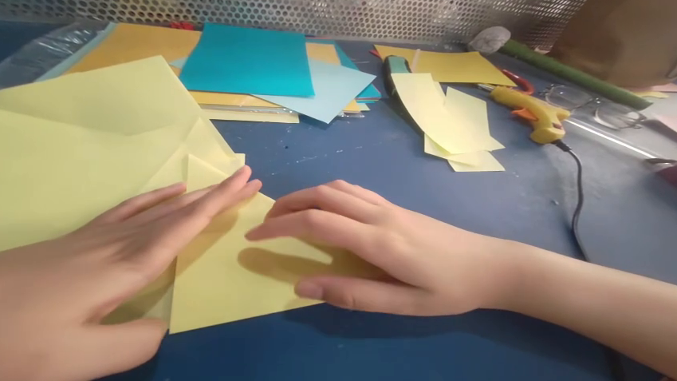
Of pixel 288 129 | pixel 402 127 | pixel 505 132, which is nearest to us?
pixel 288 129

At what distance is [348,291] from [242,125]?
0.199m

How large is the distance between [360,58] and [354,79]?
0.333 feet

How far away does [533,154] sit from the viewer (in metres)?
0.308

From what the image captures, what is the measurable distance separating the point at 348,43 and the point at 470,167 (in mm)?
346

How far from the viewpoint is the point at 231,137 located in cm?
21.4

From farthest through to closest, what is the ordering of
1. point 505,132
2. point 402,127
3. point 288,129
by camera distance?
point 505,132 > point 402,127 > point 288,129

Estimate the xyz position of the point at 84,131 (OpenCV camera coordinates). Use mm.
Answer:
(-199, -60, 171)

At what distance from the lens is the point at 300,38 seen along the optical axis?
1.128ft

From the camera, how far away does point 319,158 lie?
224 mm

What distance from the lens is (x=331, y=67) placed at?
312 mm

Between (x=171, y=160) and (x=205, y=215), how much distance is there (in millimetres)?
92

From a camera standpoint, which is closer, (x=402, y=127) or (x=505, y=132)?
(x=402, y=127)

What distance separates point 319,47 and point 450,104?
0.736 ft

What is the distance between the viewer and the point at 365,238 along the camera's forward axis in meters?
0.134

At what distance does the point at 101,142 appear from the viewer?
17.3cm

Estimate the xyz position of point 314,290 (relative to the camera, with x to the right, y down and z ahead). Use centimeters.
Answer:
(-1.3, 6.6, 13.6)

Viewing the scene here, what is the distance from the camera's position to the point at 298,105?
251 millimetres

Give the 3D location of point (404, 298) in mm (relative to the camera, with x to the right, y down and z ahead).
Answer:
(31, 69, 139)

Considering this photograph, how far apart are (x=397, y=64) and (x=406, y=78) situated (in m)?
0.075

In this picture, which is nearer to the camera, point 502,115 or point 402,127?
point 402,127

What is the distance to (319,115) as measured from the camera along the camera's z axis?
246 mm
